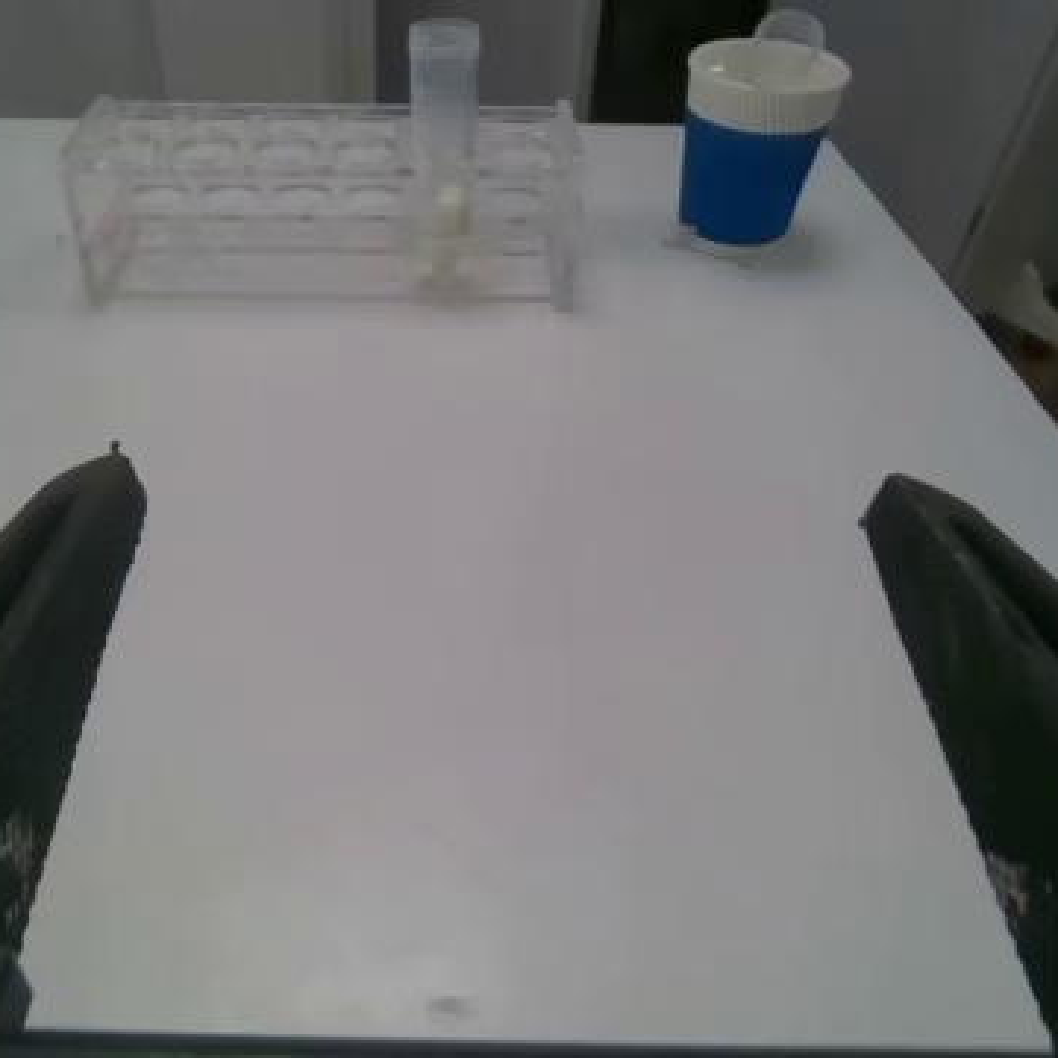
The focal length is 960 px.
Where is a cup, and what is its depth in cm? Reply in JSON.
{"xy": [768, 83], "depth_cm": 48.5}
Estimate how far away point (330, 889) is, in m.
0.26
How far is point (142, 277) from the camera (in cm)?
48.0
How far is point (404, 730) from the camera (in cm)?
29.2
